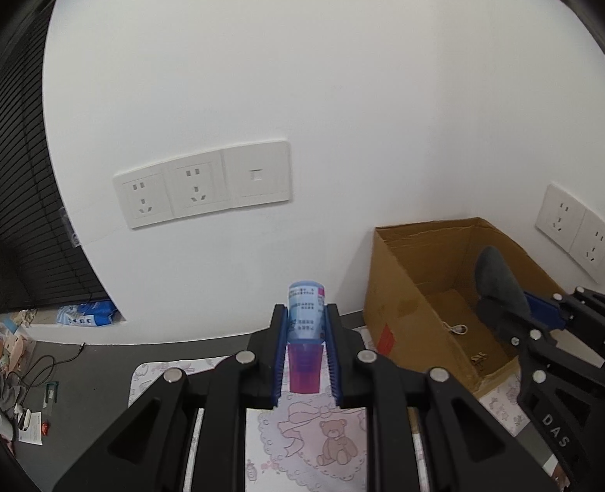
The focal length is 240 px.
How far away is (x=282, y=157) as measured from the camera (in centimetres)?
29.6

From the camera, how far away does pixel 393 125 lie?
30.1cm

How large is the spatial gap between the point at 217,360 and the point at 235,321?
0.299ft

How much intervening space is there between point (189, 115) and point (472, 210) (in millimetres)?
558

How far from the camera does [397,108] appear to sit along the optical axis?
0.287m

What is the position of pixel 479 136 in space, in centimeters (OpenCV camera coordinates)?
(34.4, -21.5, 33.2)

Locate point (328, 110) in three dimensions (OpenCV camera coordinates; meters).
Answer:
(0.033, -0.178, 0.275)

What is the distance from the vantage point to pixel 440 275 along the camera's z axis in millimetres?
484

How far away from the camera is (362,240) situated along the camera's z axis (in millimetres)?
407

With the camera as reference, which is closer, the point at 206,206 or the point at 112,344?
the point at 206,206

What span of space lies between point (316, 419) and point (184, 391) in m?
0.358

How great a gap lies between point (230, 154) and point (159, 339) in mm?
433

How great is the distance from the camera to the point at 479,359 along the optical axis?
0.338 metres

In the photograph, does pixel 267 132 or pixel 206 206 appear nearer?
pixel 267 132

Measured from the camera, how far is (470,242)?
0.441m

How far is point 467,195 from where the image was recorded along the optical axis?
1.331ft

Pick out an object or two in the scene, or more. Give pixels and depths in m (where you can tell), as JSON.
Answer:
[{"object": "small bottle", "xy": [306, 315], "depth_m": 0.108}, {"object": "patterned mat", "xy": [312, 439], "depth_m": 0.288}, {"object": "box", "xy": [428, 303]}]

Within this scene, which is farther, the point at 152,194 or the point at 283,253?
the point at 283,253
